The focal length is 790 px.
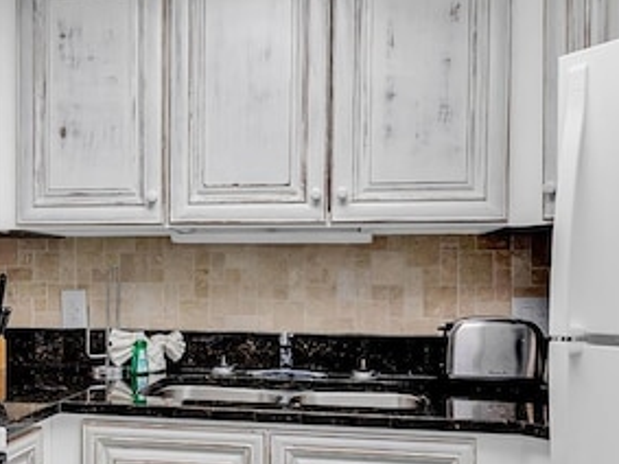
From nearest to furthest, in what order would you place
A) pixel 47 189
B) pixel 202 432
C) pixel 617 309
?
pixel 617 309, pixel 202 432, pixel 47 189

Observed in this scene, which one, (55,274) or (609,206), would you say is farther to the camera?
(55,274)

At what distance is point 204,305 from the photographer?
2.48 m

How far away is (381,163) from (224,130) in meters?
0.43

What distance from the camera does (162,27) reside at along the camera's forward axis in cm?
222

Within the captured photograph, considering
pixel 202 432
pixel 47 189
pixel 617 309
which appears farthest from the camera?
pixel 47 189

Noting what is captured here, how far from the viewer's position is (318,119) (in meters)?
2.18

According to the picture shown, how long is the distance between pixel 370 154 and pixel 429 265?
470 mm

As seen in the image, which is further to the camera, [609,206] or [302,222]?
[302,222]

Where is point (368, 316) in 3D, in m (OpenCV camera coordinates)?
(0.17, 0.26, 2.46)

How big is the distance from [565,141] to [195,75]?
3.44 feet

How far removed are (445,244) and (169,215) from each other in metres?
0.84

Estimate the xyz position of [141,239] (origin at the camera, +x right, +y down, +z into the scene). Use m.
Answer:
(-0.54, 0.02, 2.51)

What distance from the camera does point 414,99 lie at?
218 cm

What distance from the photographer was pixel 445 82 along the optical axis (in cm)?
218

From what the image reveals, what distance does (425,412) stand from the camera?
6.31 ft

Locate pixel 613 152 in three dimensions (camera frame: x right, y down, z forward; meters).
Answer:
(0.51, -0.13, 1.47)

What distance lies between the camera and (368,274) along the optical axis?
2.47 meters

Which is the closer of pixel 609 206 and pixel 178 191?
pixel 609 206

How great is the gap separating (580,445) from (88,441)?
3.59ft

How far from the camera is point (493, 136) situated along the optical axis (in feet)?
7.12

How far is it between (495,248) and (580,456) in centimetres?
104

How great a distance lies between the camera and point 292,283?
8.15 ft
